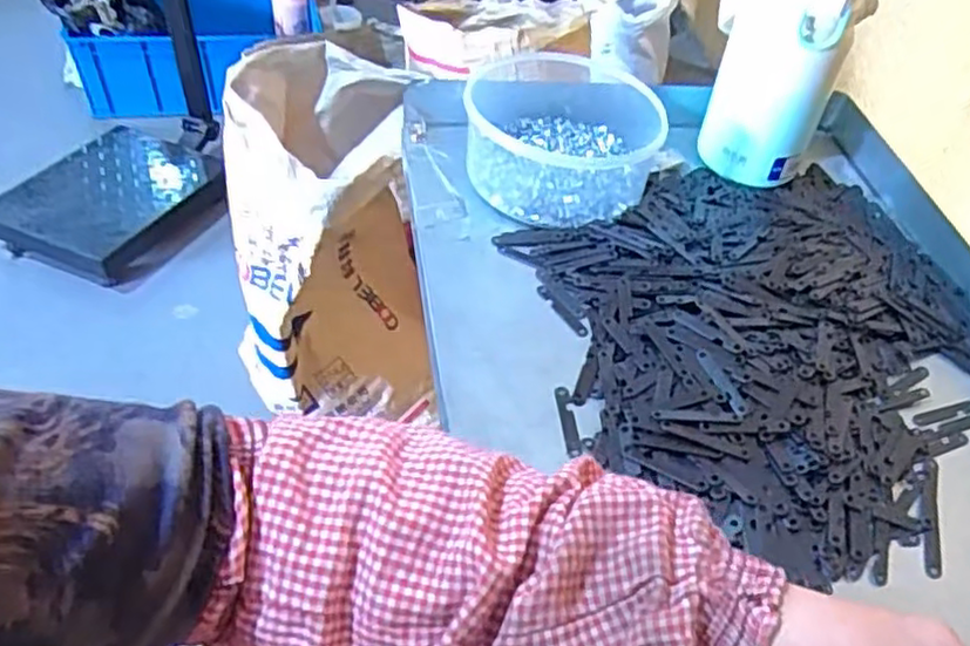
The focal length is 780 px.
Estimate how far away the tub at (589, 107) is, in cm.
60.6
